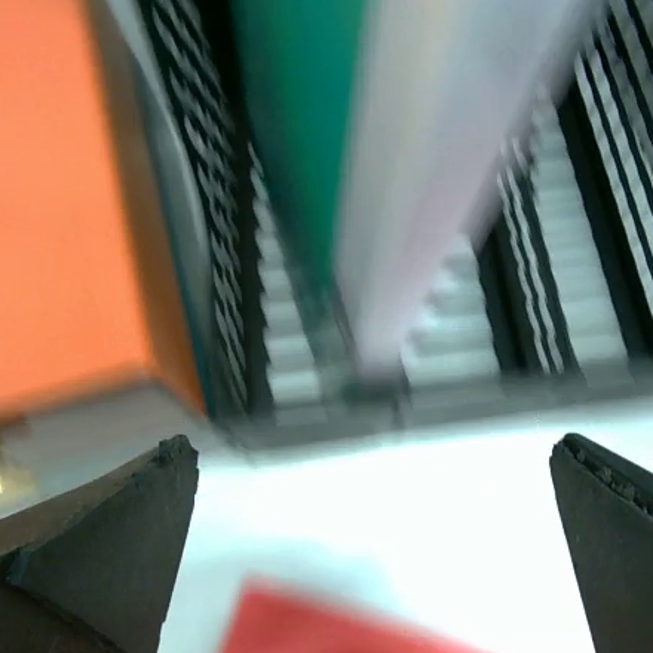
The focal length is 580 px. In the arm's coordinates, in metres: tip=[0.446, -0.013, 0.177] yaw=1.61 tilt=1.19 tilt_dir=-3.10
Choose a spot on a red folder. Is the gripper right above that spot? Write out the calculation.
Red folder: at (299, 652)
Going straight down, the gripper lands at: (365, 513)
Error right in the picture ≈ -0.036 m
Error up in the picture ≈ -0.071 m
Picture right, in the arm's axes = (cos(yaw), sin(yaw)) = (cos(1.61), sin(1.61)) = (-0.039, 0.999)
Picture up, in the arm's axes = (-sin(yaw), cos(yaw)) = (-0.999, -0.039)
Move = error right × picture right + error up × picture up = -0.036 × (-0.039, 0.999) + (-0.071) × (-0.999, -0.039) = (0.072, -0.033) m
Goal = tip + move = (0.446, -0.013) + (0.072, -0.033) = (0.518, -0.046) m
Length of the move = √(0.072² + (-0.033)²) = 0.079 m
Lined up (within 0.02 m)? 0.079 ≥ 0.02, so no
